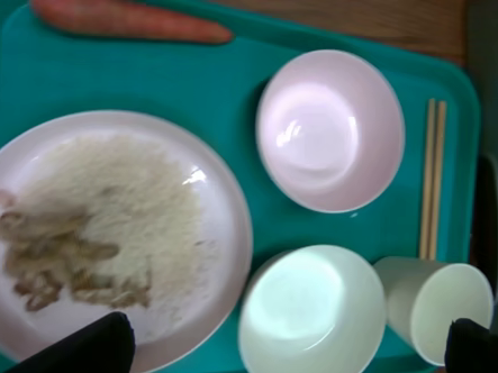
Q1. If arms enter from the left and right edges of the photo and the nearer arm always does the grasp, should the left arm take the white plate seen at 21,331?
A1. Yes.

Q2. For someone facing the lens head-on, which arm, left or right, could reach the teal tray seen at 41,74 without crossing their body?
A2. Right.

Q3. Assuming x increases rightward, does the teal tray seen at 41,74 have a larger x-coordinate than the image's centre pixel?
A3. No.

